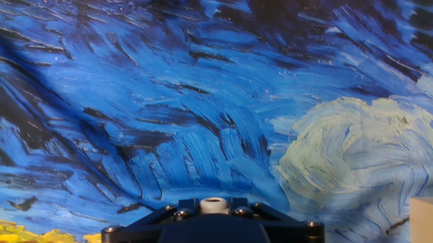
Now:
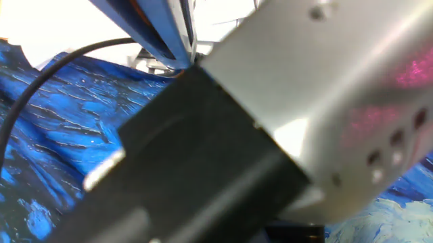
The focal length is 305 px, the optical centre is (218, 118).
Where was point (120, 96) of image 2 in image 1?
[80, 14]
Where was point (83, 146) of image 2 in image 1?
[48, 64]
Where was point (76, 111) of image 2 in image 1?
[39, 31]
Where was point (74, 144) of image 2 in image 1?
[38, 62]
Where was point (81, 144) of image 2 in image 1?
[46, 62]
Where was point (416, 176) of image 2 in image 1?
[379, 73]
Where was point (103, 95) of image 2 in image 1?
[64, 14]
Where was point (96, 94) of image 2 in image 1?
[58, 13]
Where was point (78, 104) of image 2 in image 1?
[41, 24]
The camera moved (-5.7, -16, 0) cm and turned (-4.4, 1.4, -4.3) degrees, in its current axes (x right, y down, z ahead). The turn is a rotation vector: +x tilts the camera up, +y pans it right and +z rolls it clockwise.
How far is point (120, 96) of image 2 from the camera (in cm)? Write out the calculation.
Match in image 1: (80, 14)
Lens distortion: small
With the camera's turn undone = (80, 14) rotated by (4.4, -1.4, 4.3) degrees = (76, -25)
Disparity in y = -25 - 96 = -121 px
Pixels from centre = -25 - 118 = -143 px
Depth = (focal length · move down - pixels from centre · move ahead) / disparity = (305 · (-16) - (-143) · 0) / (-121) = (-4880 - 0) / (-121) = -4880 / (-121) = 40.3 cm
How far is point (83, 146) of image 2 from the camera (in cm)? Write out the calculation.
Match in image 1: (48, 64)
Lens distortion: small
With the camera's turn undone = (48, 64) rotated by (4.4, -1.4, 4.3) degrees = (40, 25)
Disparity in y = 25 - 146 = -121 px
Pixels from centre = 25 - 118 = -93 px
Depth = (focal length · move down - pixels from centre · move ahead) / disparity = (305 · (-16) - (-93) · 0) / (-121) = (-4880 - 0) / (-121) = -4880 / (-121) = 40.3 cm
